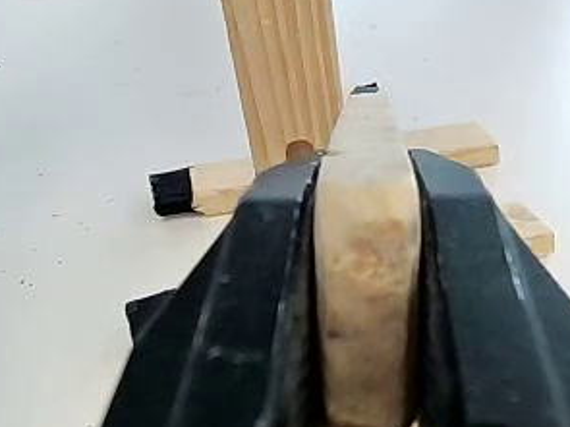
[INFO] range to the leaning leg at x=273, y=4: 19.1 cm
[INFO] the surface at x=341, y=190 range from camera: 7.1 cm
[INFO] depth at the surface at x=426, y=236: 6.9 cm
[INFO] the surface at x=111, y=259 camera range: 38.4 cm
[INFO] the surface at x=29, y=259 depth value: 39.1 cm
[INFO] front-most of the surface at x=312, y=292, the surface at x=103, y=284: The surface at x=312, y=292
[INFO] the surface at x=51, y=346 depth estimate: 34.1 cm
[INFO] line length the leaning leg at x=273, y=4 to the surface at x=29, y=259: 26.9 cm
